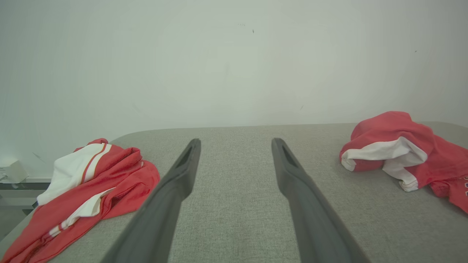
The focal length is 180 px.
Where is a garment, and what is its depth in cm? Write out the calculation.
Position in the image: (395, 128)
Opposite edges: (401, 188), (425, 125)
Span in pixels = sqrt((425 - 401)**2 + (188 - 125)**2) = 67 px
Physical span ~ 9.8 cm
Distance = focal length * physical span / span in pixels = 180 * 9.8 / 67 = 26.3 cm
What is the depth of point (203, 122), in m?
0.643
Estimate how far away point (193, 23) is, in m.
0.518
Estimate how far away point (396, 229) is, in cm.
20.8
